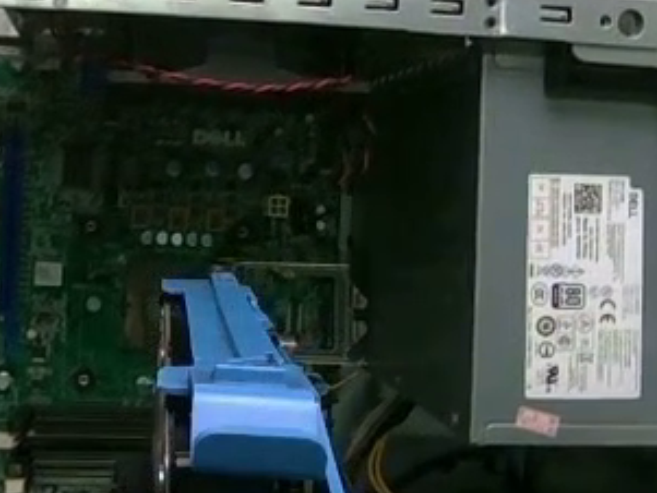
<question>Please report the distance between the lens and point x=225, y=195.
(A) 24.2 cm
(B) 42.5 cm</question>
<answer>(B)</answer>
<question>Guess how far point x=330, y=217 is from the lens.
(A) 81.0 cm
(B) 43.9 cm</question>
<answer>(B)</answer>
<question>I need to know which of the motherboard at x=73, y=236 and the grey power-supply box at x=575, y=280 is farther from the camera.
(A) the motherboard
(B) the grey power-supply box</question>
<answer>(A)</answer>
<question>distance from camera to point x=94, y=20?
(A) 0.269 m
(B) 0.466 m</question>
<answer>(A)</answer>
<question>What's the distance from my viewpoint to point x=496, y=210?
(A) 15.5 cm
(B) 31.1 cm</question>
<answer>(B)</answer>
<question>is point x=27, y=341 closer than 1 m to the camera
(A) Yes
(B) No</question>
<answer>(A)</answer>
